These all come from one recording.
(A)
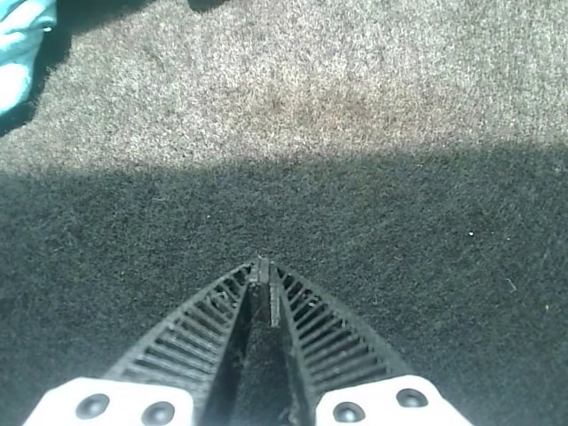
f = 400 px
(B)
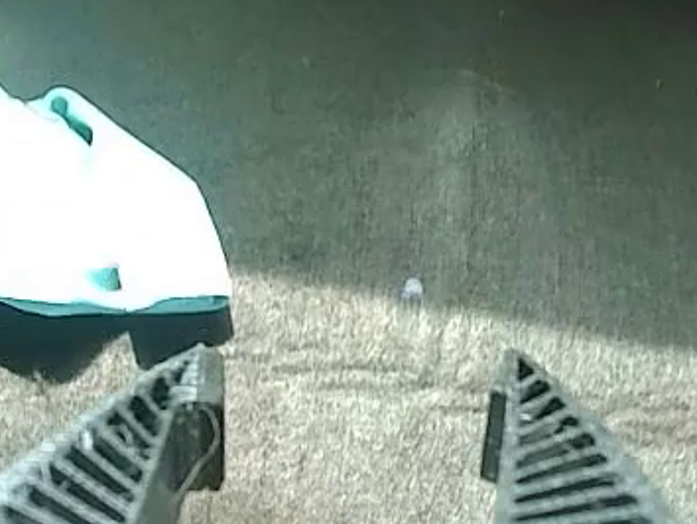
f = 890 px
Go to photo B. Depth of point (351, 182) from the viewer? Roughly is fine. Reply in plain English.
35 cm, roughly.
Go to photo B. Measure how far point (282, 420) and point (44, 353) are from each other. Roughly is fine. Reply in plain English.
Somewhere around 8 cm.
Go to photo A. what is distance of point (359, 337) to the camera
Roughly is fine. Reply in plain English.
Roughly 9 cm.
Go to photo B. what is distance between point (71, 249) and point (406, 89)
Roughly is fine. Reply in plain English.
Looks like 16 cm.
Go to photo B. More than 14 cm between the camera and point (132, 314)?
yes
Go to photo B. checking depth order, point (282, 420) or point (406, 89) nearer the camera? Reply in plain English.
Point (282, 420) is the nearer one.
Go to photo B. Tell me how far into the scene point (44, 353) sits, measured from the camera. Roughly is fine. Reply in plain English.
Depth: 29 cm.
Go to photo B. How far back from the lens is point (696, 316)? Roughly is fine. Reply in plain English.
Approximately 36 cm.
